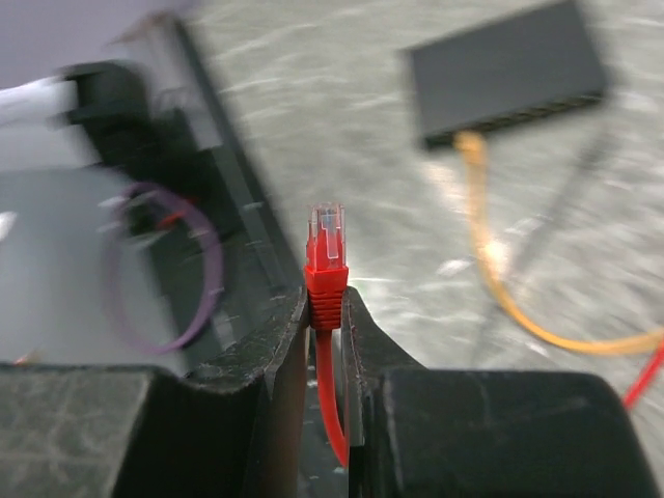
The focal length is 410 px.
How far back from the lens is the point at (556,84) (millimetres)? 327 mm
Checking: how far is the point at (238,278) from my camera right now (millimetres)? 405 mm
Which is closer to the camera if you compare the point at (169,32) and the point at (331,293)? the point at (331,293)
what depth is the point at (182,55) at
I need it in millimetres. 544 mm
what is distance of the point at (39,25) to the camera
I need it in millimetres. 539 mm
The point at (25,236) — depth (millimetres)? 540 mm
